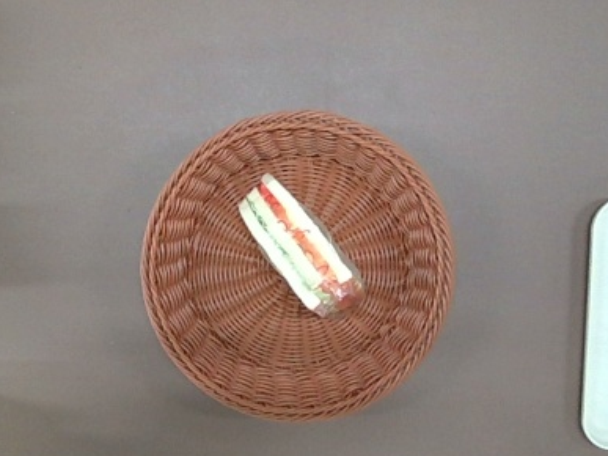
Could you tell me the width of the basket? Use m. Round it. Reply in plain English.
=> The width across the basket works out to 0.29 m.
